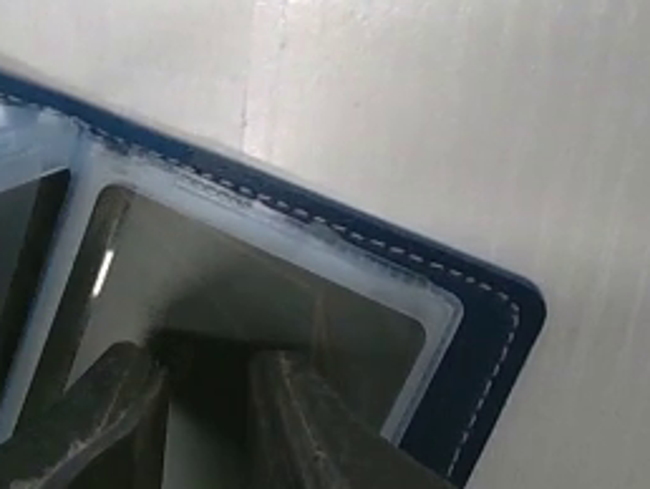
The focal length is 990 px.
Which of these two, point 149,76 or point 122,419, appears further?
point 149,76

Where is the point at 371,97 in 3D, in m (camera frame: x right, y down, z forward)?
(0.007, -0.022, 0.151)

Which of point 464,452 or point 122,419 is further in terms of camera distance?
point 464,452

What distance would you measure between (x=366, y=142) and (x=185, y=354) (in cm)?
4.5

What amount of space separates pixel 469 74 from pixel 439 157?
0.043ft

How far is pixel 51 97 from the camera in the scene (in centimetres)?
15.6

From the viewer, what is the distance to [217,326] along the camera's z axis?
0.16 metres

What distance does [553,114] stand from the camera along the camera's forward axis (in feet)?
0.49

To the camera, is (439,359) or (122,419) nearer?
(122,419)

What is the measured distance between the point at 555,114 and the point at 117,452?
0.08m

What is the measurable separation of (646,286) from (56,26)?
0.10m

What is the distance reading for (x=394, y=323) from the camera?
0.510 feet

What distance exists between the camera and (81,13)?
15.4 centimetres

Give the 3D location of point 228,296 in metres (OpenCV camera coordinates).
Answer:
(-0.015, 0.009, 0.158)

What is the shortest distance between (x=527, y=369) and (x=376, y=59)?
2.09 inches

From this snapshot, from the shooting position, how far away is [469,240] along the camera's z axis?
0.506 ft

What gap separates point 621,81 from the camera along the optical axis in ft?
0.48

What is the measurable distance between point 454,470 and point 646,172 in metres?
0.06

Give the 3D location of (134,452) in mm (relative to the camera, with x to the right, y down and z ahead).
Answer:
(-21, 23, 106)

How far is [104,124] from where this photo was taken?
15.6 centimetres

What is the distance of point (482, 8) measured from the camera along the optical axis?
14.6 centimetres
